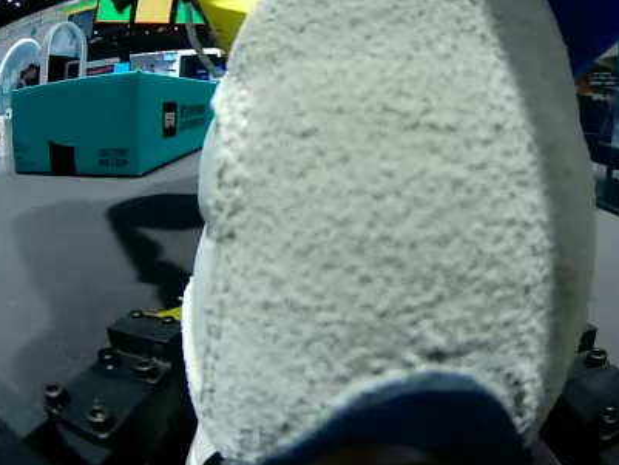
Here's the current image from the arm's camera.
### How far is the spot at pixel <255, 249> from me, looking through this camera? Roughly is fine.
around 2in

### Which sits closer to the camera, the spot at pixel <616, 291> or the spot at pixel <113, 124>, in this frame?
the spot at pixel <616, 291>

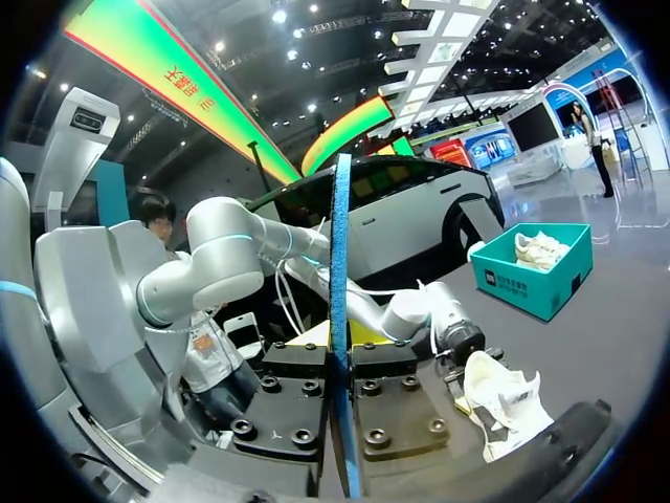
### How far is the spot at pixel <444, 402> from me, looking through this camera? Roughly is fine.
around 13in

### Which sits closer to the camera, the spot at pixel <297, 160> or the spot at pixel <233, 137>, in this frame?
the spot at pixel <233, 137>

